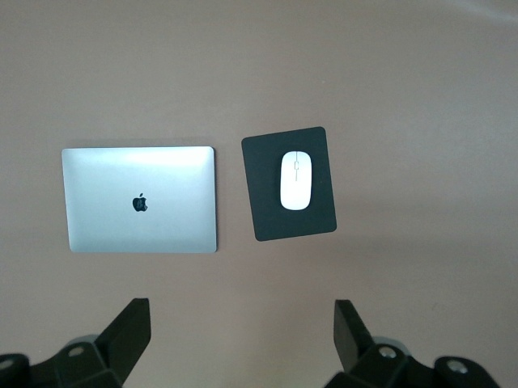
What's the straight-line gap from fingertip to the white mouse? I need it in cm. Digits only.
44.5

